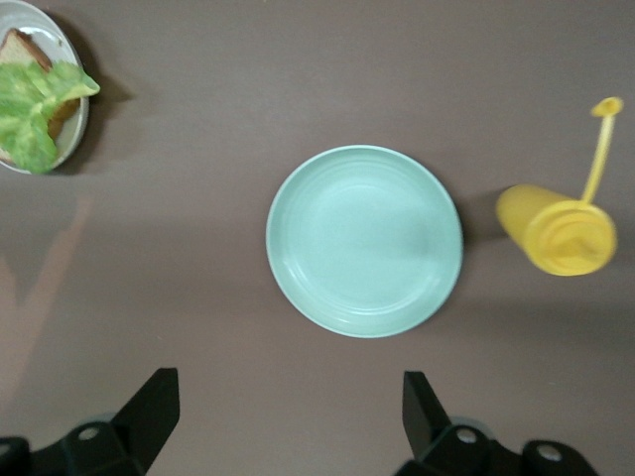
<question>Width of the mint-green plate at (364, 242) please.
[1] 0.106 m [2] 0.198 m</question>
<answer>2</answer>
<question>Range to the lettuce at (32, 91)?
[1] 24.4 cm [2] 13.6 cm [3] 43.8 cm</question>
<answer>3</answer>
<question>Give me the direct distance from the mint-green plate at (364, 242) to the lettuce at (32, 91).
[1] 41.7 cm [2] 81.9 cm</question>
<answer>1</answer>
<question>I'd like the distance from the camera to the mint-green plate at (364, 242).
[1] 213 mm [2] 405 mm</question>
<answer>2</answer>
